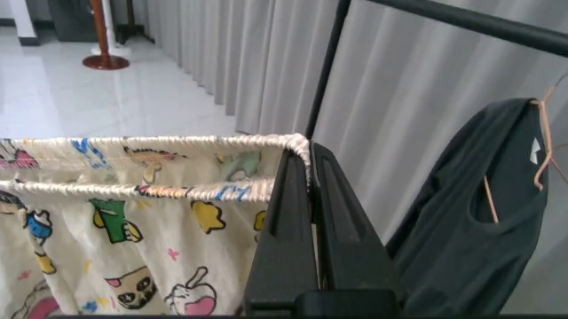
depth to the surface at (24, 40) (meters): 2.71
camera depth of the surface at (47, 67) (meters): 2.42
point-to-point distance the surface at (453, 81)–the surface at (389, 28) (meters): 0.32
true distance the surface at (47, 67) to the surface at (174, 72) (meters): 1.03
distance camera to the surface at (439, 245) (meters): 0.48
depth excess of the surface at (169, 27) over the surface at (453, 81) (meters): 1.86
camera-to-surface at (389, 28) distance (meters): 1.11
